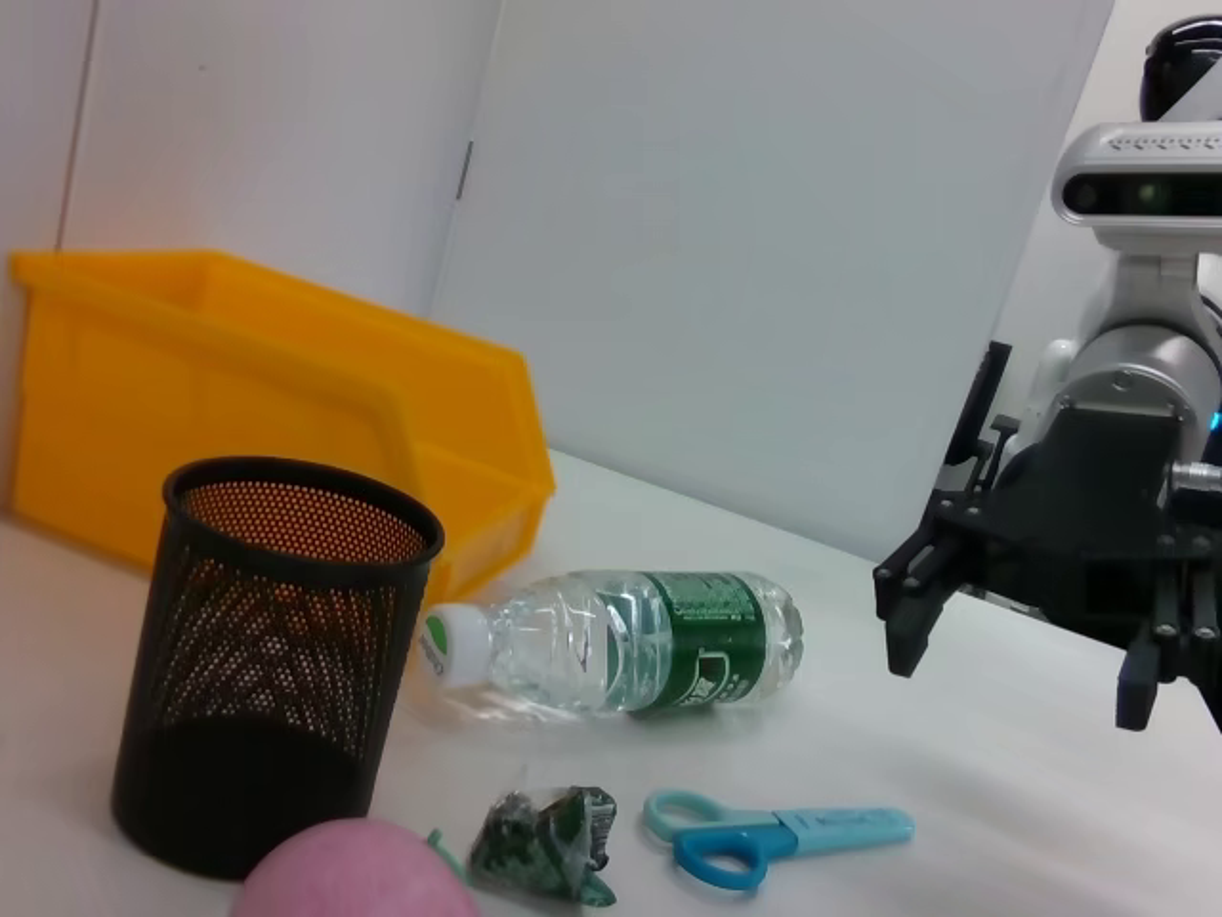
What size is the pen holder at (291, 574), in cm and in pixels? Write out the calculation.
Actual span ≈ 12.8 cm
Opposite edges: (241, 877), (312, 464)
Span in pixels = sqrt((312 - 241)^2 + (877 - 464)^2) = 419 px
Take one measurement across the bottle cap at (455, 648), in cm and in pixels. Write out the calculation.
Actual span ≈ 3.1 cm
Opposite edges: (455, 604), (455, 686)
Span in pixels = 686 - 604 = 82 px
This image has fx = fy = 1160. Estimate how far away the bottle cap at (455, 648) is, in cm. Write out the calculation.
Distance from the camera = focal length * actual span / span in pixels = 1160 * 3.1 / 82 = 43.9 cm
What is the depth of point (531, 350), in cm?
88.5
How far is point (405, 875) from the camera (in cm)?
28.4
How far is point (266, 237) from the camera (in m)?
0.66
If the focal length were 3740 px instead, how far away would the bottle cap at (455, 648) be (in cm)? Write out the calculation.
Distance from the camera = focal length * actual span / span in pixels = 3740 * 3.1 / 82 = 141.4 cm
